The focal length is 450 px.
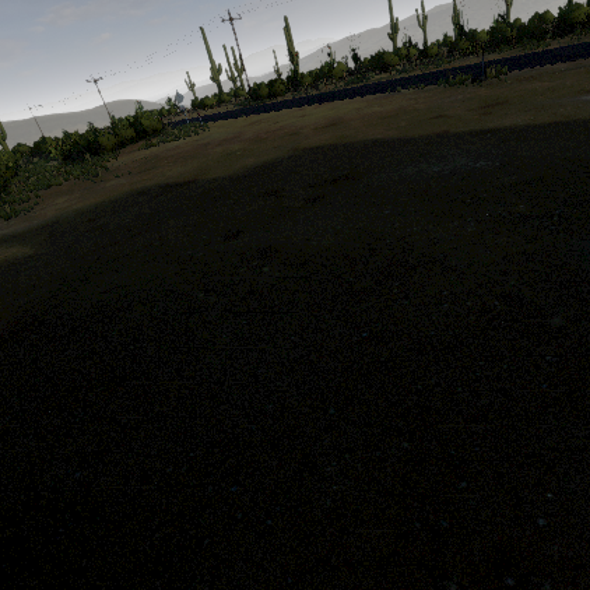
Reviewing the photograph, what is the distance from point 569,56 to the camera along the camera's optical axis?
18952 millimetres

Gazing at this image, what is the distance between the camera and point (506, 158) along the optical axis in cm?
825

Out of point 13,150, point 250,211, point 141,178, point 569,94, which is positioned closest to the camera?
point 250,211

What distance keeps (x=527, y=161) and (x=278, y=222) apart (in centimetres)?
454

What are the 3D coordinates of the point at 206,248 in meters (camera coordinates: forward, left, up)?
(8.23, 1.52, 0.77)

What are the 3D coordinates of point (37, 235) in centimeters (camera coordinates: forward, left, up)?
(1362, 711, 154)

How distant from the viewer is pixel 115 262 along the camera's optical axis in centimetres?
893

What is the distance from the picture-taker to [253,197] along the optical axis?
10989 mm

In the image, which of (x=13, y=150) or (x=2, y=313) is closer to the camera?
(x=2, y=313)

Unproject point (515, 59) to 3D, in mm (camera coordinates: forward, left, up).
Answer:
(24243, -11884, 12467)

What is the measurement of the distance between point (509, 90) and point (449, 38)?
65.0m

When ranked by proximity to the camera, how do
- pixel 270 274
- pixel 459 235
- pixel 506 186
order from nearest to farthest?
pixel 459 235 < pixel 270 274 < pixel 506 186

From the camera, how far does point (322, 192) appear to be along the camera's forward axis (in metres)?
9.80

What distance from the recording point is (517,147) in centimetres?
882

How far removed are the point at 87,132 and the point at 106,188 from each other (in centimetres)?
2709

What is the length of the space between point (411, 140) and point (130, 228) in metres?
7.58

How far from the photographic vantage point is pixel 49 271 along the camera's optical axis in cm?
946

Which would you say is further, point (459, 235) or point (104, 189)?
point (104, 189)

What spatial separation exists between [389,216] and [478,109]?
926 cm

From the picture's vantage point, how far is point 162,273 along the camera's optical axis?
743 cm

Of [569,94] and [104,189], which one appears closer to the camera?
[569,94]

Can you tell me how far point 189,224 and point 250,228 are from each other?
2081 millimetres

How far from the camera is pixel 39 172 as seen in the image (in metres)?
34.3
